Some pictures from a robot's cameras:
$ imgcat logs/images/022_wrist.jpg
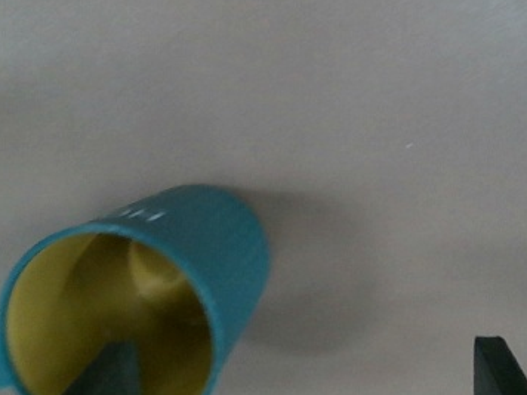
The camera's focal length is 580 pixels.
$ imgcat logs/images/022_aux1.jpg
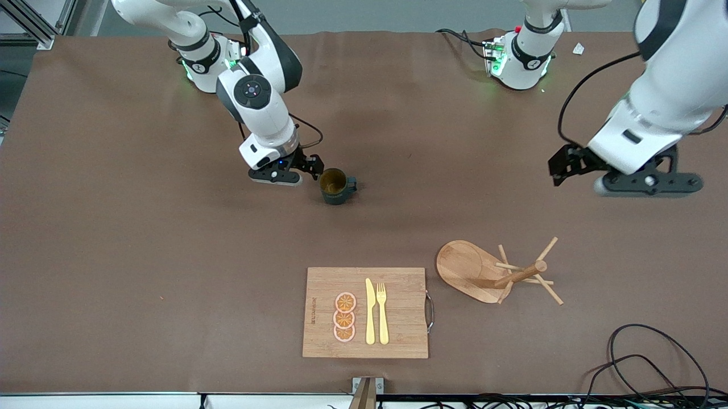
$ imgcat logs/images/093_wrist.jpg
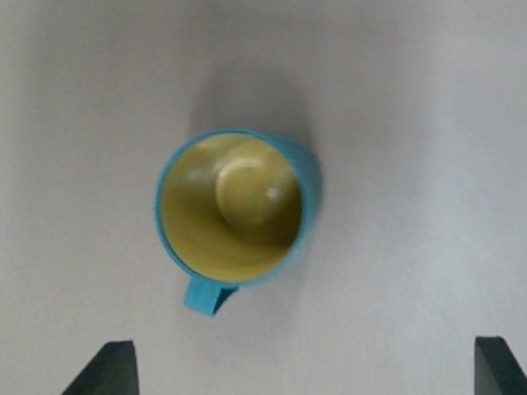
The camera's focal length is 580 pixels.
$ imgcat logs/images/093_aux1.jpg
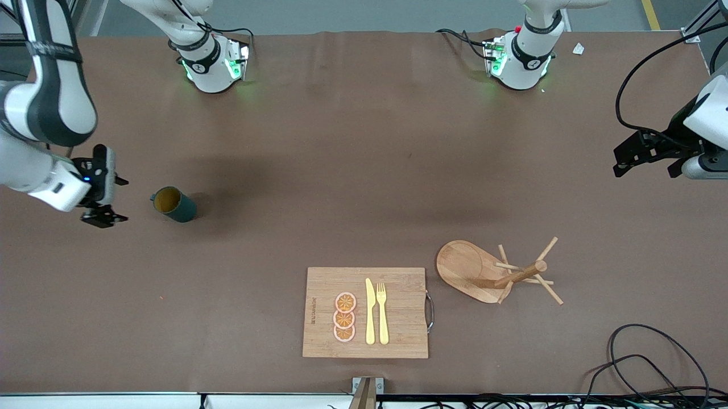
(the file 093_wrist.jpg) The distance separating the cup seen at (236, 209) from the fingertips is 9.0 in.
